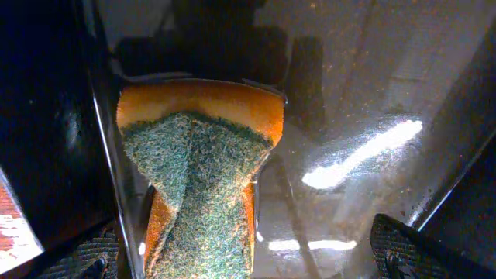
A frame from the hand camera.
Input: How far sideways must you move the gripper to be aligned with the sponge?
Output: Left 1.3 cm
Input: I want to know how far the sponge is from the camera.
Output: Approximately 7.2 cm
